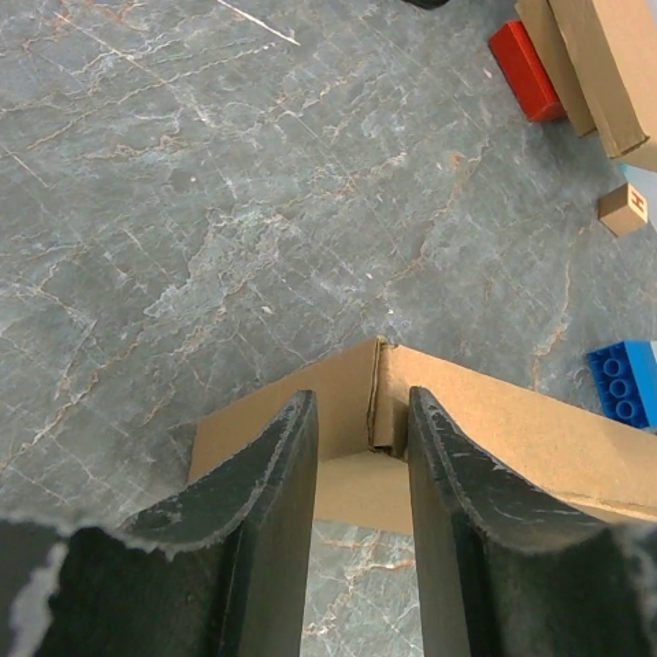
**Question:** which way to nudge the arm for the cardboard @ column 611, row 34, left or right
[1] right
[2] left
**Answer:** [1]

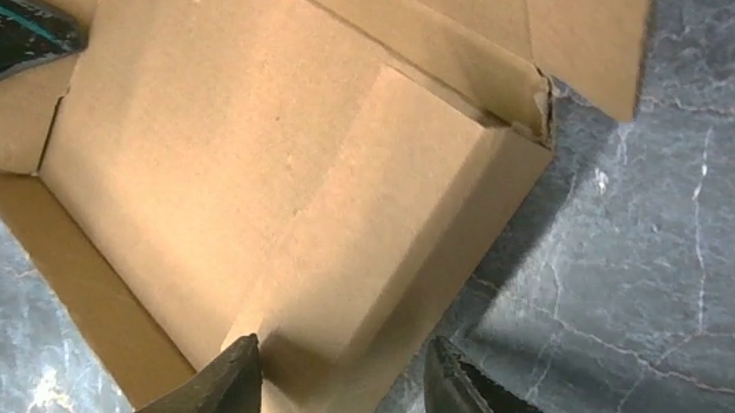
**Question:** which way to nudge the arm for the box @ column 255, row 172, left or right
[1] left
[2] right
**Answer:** [1]

